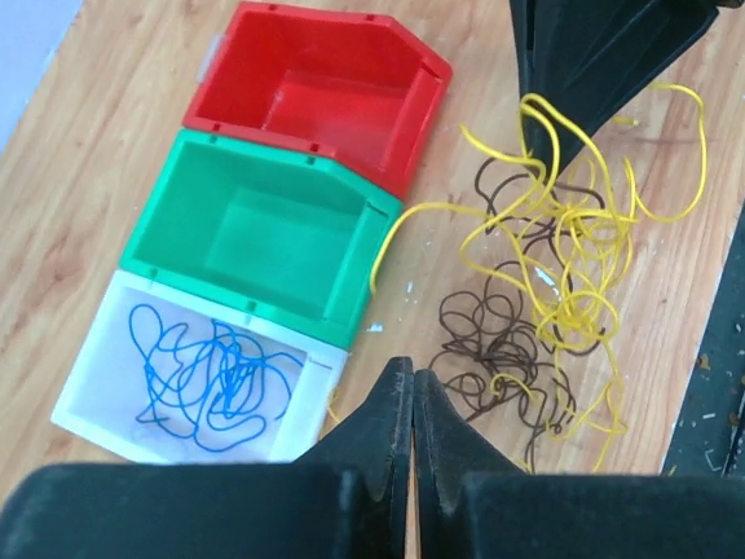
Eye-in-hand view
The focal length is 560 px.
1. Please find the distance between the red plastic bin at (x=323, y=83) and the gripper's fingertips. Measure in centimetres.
Straight-line range from the fingertips to the red plastic bin at (x=323, y=83): 43.1 centimetres.
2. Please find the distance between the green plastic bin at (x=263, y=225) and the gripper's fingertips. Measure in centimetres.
Straight-line range from the fingertips to the green plastic bin at (x=263, y=225): 37.4 centimetres.
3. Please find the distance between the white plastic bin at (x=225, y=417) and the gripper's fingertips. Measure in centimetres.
Straight-line range from the fingertips to the white plastic bin at (x=225, y=417): 33.9 centimetres.
